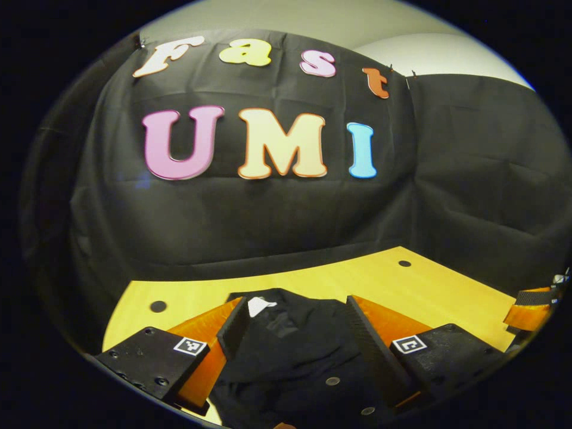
Looking at this photo, what's the depth of the surface at 238,218?
Answer:
0.667 m.
How much distance lies between the surface at 450,163 and the surface at 336,168, point to point?
Answer:
Somewhere around 0.576 m.
is the surface at 140,265 closer than 0.3 m to the camera
Yes or no?
Answer:
No
how far away is the surface at 159,162 from the surface at 356,224
Answer:
approx 0.856 m
The surface at 356,224 — depth?
Answer:
Around 0.808 m.
The surface at 210,232 to the surface at 140,265, how far?
Answer:
Roughly 0.378 m in a straight line.
